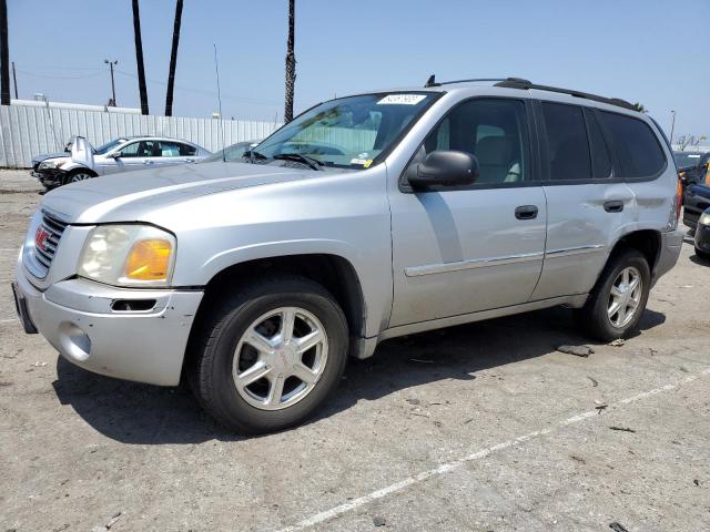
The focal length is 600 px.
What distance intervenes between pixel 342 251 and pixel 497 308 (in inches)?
55.4

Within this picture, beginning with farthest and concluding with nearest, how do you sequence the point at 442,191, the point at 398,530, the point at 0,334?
1. the point at 0,334
2. the point at 442,191
3. the point at 398,530

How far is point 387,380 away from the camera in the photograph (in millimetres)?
3887

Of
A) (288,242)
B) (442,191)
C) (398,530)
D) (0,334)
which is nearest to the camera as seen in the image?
(398,530)

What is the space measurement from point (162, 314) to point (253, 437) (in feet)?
2.82

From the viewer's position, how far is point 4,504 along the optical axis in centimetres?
244

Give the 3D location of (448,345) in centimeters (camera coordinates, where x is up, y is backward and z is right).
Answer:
(-62, -465, 73)

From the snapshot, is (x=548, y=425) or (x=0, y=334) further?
(x=0, y=334)

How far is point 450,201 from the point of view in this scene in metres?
3.48

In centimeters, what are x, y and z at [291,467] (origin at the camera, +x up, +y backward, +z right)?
(-95, -281, -30)

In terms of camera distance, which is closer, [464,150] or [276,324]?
[276,324]

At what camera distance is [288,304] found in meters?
2.98

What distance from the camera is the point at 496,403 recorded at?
3.62 m

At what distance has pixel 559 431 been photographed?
3285 millimetres

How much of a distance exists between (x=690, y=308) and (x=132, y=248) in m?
5.83

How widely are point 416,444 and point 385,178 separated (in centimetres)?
141

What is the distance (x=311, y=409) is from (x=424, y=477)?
0.73 metres

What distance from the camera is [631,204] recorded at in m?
4.57

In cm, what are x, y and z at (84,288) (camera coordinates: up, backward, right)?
(-10, -266, -120)

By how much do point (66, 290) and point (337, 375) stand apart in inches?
55.9

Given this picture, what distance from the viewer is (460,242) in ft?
11.6

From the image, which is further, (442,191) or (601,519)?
(442,191)

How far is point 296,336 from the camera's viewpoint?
3191 mm
